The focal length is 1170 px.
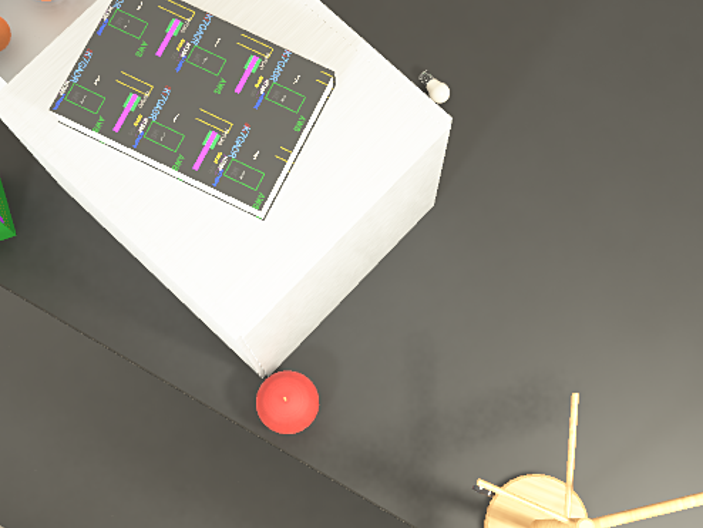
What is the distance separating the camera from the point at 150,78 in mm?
1038

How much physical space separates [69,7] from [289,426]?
491 mm

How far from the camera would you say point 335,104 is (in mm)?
1065

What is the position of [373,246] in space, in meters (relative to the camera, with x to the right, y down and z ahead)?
(0.023, -0.018, 1.208)

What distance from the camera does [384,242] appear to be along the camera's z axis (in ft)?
4.085

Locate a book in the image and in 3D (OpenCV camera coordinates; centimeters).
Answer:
(194, 97), at (-13.8, -14.6, 103.4)

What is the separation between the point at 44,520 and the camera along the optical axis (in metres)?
2.174

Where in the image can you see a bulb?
(434,87)

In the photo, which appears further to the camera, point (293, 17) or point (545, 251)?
point (545, 251)

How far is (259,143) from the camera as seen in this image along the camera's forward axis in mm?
1024

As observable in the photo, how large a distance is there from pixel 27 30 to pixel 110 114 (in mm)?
251

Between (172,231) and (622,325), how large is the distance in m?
0.531

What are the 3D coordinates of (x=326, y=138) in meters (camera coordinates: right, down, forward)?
(-0.022, -0.113, 1.058)

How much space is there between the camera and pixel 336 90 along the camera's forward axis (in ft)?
3.505

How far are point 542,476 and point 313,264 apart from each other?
1.279ft

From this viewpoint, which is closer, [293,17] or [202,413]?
[293,17]

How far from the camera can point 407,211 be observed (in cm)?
121.4

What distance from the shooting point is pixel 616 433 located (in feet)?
4.152
